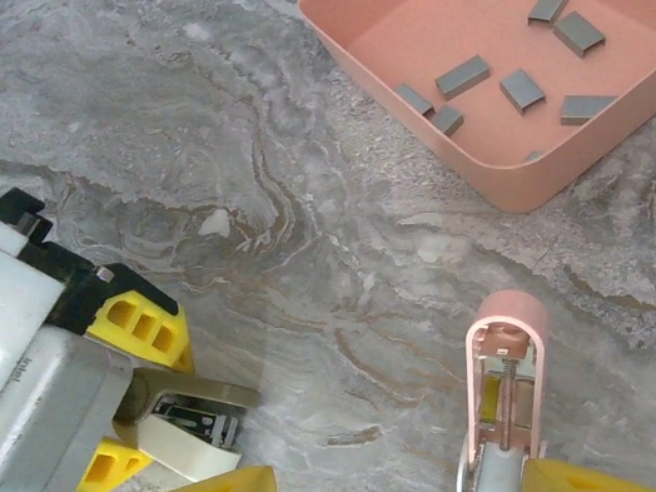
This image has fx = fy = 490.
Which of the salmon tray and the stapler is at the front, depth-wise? The stapler.
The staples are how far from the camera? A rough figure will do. 0.24 m.
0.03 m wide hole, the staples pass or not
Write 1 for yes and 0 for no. 1
